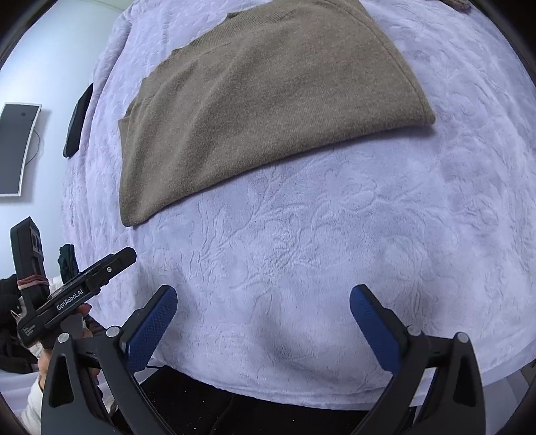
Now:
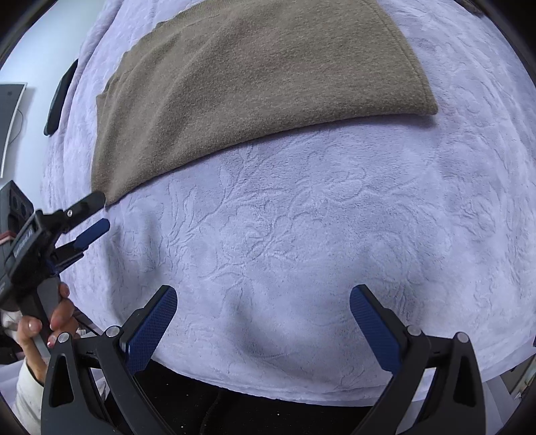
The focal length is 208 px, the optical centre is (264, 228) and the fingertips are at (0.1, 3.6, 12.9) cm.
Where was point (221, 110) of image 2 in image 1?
[245, 135]
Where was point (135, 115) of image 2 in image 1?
[160, 139]
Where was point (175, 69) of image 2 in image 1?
[197, 96]
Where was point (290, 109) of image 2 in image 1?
[307, 132]
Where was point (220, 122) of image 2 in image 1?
[245, 146]
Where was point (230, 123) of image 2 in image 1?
[254, 146]
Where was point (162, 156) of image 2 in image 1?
[192, 177]
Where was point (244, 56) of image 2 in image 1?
[261, 84]
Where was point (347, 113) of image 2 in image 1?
[356, 132]
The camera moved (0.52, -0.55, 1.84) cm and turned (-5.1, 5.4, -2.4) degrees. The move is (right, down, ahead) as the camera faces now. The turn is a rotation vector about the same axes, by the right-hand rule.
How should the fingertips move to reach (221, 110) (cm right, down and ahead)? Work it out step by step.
Match in image 1: (245, 135)
Lens distortion: too large to triangulate
Depth by eye ≈ 14.0 cm
Right of the camera ≈ -3.3 cm
Down from the camera ≈ -9.3 cm
Offset = (right, down, depth) - fingertips = (-3.3, -9.3, 14.0) - (0.1, 3.6, 12.9) = (-3.4, -12.9, 1.1) cm
Between the fingers? no
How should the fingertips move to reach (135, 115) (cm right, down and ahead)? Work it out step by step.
Match in image 1: (160, 139)
Lens distortion: too large to triangulate
Depth by eye ≈ 17.8 cm
Right of the camera ≈ -15.0 cm
Down from the camera ≈ -13.2 cm
Offset = (right, down, depth) - fingertips = (-15.0, -13.2, 17.8) - (0.1, 3.6, 12.9) = (-15.1, -16.8, 4.9) cm
Between the fingers? no
